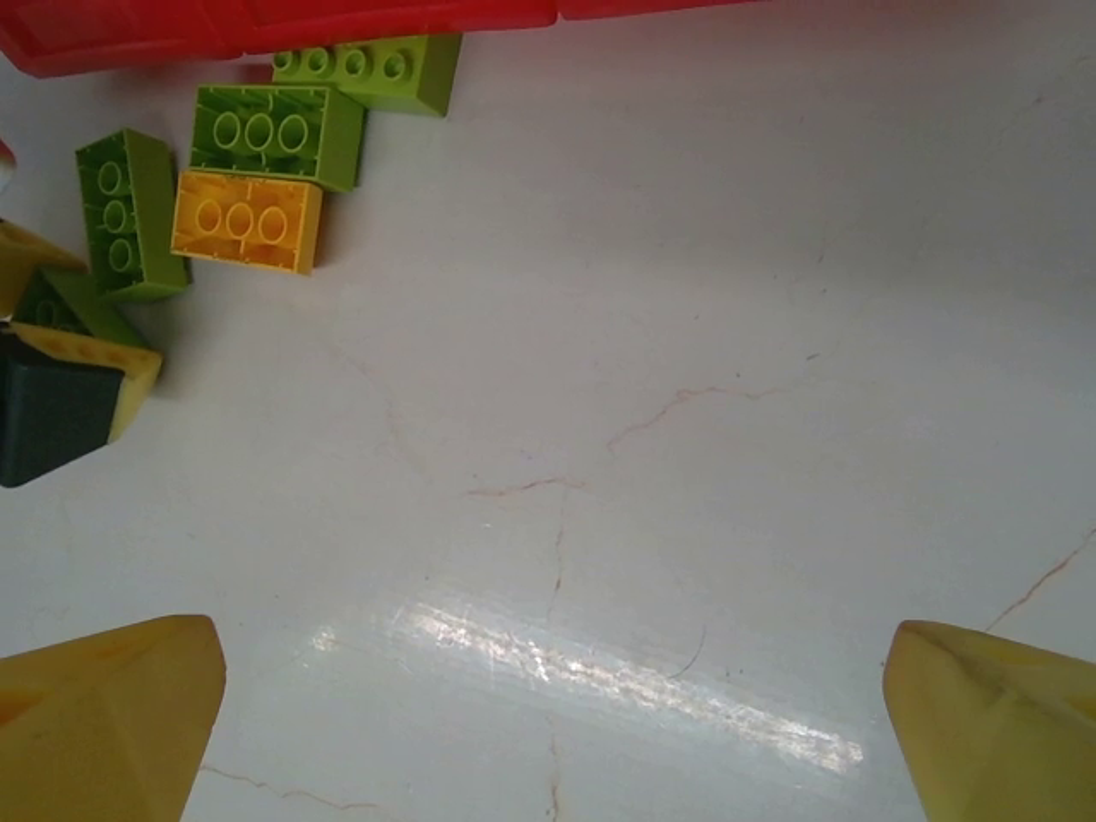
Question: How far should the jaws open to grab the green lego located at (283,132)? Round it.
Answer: 3 cm

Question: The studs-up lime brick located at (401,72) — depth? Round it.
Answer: 21 cm

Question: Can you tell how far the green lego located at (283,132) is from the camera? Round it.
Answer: 24 cm

